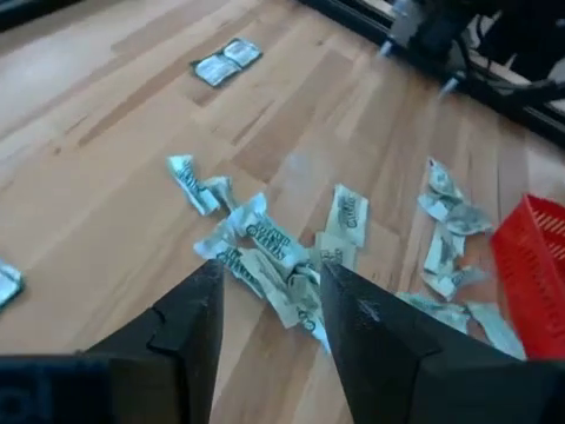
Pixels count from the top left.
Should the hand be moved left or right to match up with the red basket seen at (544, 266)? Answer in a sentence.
To grasp the red basket seen at (544, 266), the jaws have to slide right.

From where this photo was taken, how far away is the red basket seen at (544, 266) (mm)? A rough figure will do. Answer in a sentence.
From the viewpoint of this photo, the red basket seen at (544, 266) is 296 millimeters away.

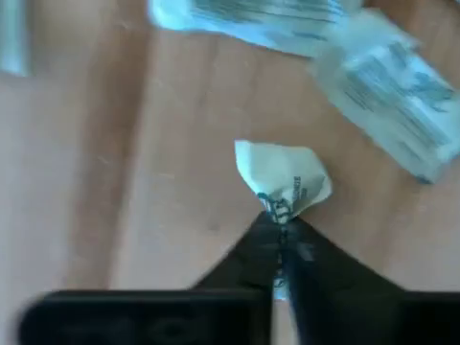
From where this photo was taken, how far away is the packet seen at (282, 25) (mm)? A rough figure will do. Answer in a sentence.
From the viewpoint of this photo, the packet seen at (282, 25) is 87 millimeters away.

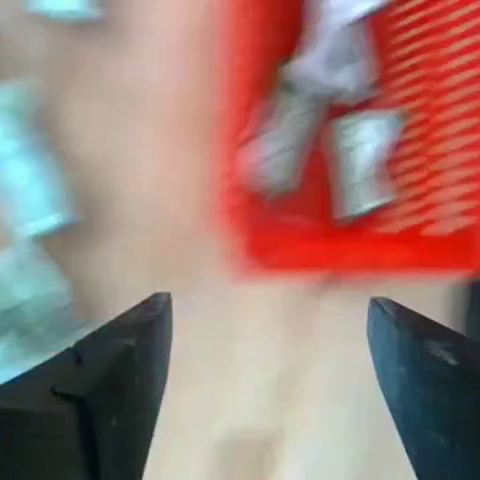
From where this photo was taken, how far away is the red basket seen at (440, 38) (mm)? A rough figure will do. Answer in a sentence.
From the viewpoint of this photo, the red basket seen at (440, 38) is 192 millimeters away.

